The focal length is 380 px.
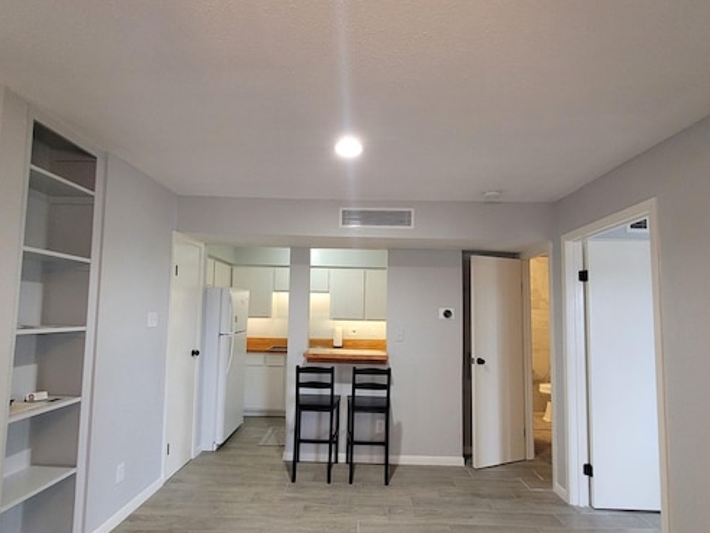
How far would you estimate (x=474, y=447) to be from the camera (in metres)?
3.38

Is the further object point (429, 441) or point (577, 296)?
point (429, 441)

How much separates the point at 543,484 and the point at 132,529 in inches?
123

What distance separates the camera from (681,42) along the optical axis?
1.35 metres

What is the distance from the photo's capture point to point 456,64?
1.50m

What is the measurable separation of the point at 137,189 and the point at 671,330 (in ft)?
11.0

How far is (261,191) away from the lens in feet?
10.1

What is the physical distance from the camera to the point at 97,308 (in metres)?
2.29

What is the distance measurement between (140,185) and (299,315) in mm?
1671

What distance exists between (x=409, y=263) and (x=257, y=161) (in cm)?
179

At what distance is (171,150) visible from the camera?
241 centimetres

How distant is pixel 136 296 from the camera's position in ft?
8.72

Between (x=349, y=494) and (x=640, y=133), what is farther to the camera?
(x=349, y=494)

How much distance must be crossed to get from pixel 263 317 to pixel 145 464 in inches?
107

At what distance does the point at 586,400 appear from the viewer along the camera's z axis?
2.74 metres

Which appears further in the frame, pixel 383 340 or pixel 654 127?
pixel 383 340

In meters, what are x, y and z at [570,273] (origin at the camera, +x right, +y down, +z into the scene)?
(1.67, 0.07, 2.89)

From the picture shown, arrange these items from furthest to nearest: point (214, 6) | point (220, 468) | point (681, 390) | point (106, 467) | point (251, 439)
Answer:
1. point (251, 439)
2. point (220, 468)
3. point (106, 467)
4. point (681, 390)
5. point (214, 6)

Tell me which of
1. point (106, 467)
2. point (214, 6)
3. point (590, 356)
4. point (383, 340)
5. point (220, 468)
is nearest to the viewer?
point (214, 6)

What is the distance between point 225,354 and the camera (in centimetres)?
385

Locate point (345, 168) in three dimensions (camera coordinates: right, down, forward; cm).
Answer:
(-6, -63, 255)

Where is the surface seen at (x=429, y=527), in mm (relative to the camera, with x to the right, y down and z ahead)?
(494, 1740, 2366)

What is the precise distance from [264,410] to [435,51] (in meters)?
4.74
